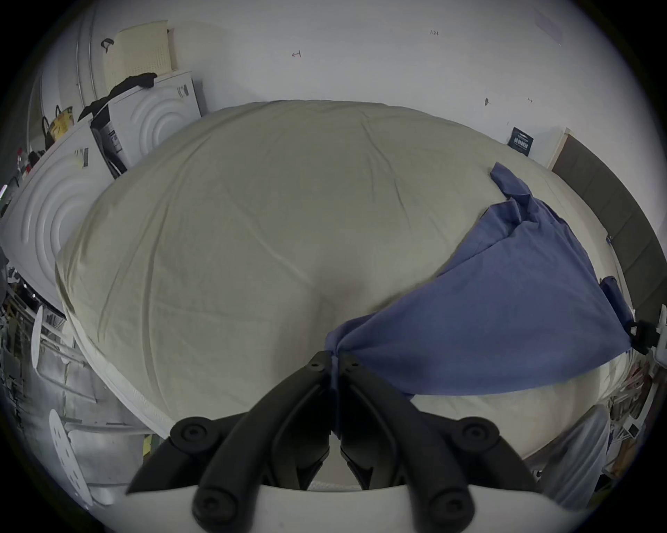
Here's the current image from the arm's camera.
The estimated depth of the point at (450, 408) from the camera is 11.8cm.
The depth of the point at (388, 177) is 27.6cm.
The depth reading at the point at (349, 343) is 12.6cm.
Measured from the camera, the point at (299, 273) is 18.0cm away.
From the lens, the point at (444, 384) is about 12.0cm away.
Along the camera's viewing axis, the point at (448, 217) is 23.2cm out.
